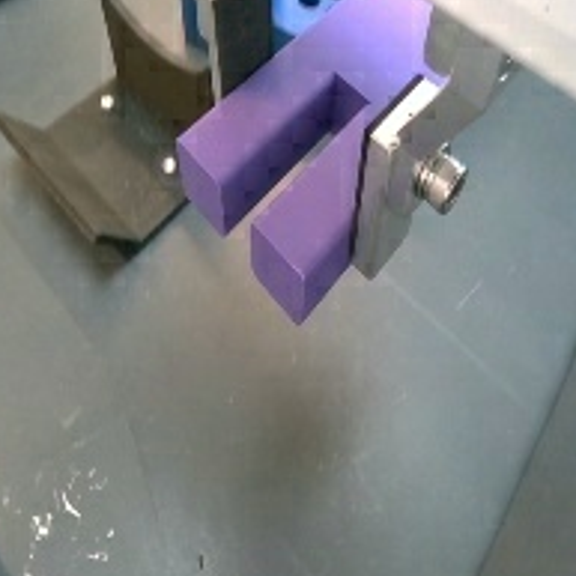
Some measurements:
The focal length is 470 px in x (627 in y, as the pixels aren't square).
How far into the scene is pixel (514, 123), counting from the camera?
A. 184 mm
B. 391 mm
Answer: B.
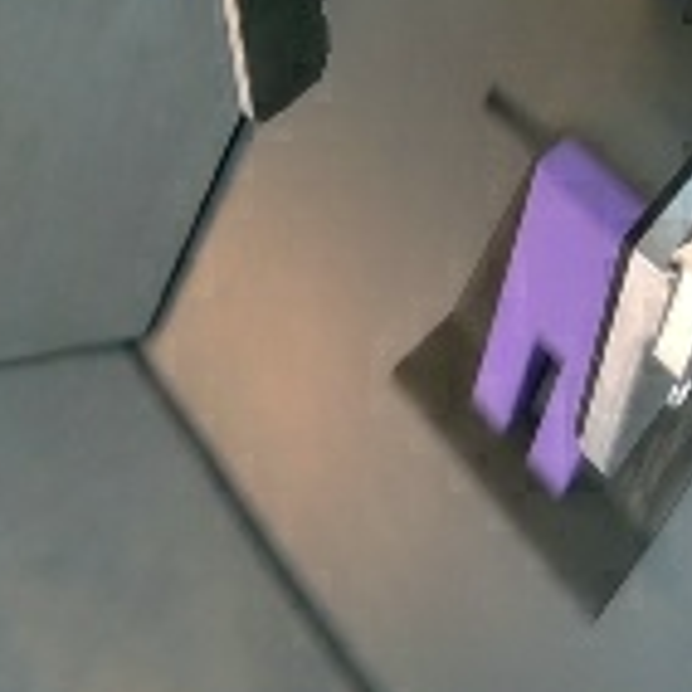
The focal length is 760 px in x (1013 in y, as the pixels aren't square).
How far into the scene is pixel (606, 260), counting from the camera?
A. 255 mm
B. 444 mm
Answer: A.
